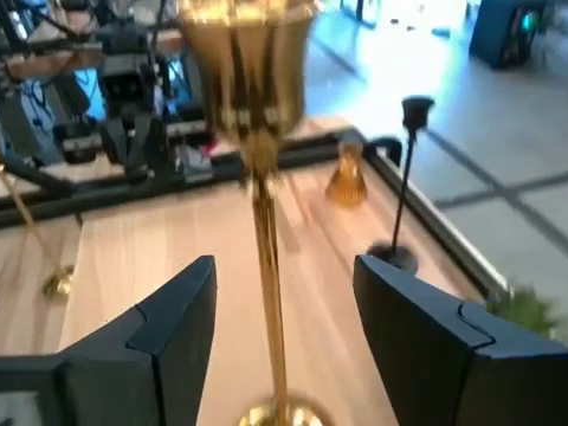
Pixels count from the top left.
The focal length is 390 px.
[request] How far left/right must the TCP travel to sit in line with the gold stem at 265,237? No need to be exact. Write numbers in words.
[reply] Left: eight millimetres
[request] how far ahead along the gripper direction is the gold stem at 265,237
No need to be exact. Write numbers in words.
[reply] Twelve millimetres
